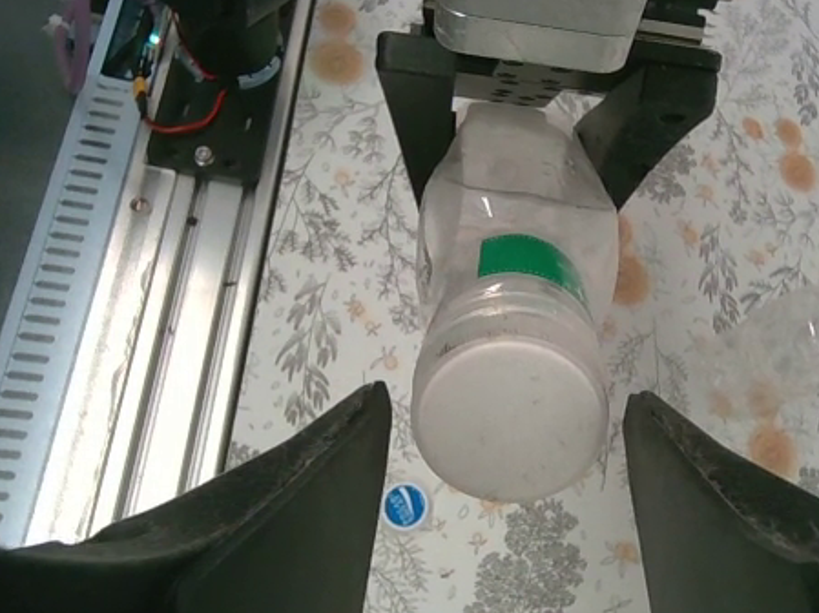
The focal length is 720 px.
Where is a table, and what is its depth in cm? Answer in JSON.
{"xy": [783, 152], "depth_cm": 64.4}
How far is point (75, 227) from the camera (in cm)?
43.8
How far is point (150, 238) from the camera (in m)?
0.45
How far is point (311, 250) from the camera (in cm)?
47.9
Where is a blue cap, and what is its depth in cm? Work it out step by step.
Pixel: (405, 506)
Endpoints: (405, 484), (405, 529)
Span in pixels = 529 - 484 = 45 px
Actual span ≈ 2.7 cm
Distance from the camera = focal length * actual span / span in pixels = 720 * 2.7 / 45 = 43.2 cm
